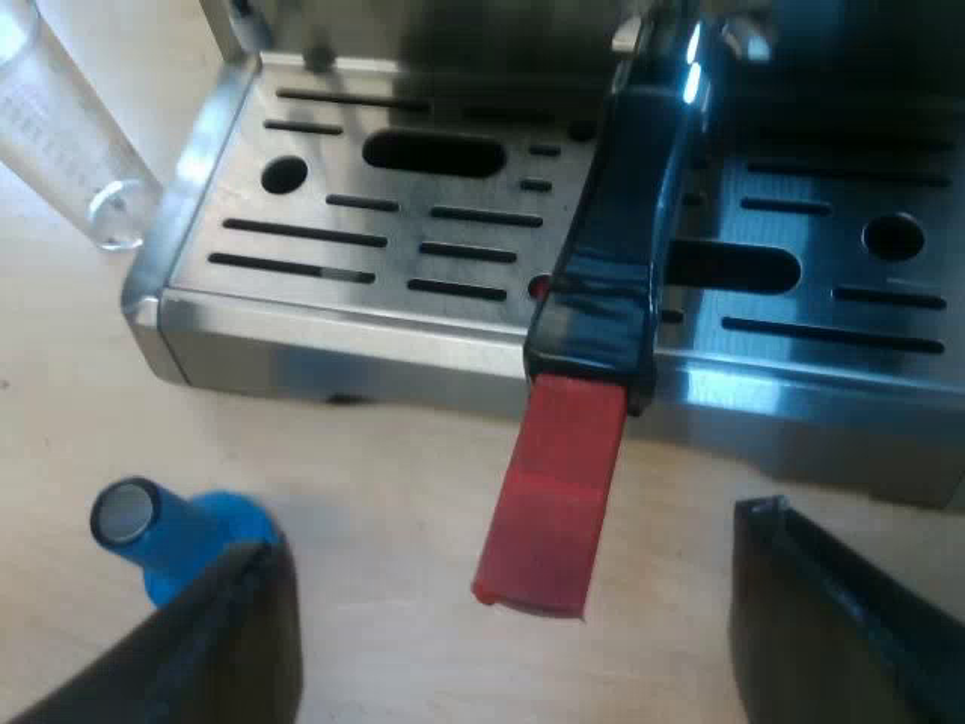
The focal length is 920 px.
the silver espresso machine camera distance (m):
0.346
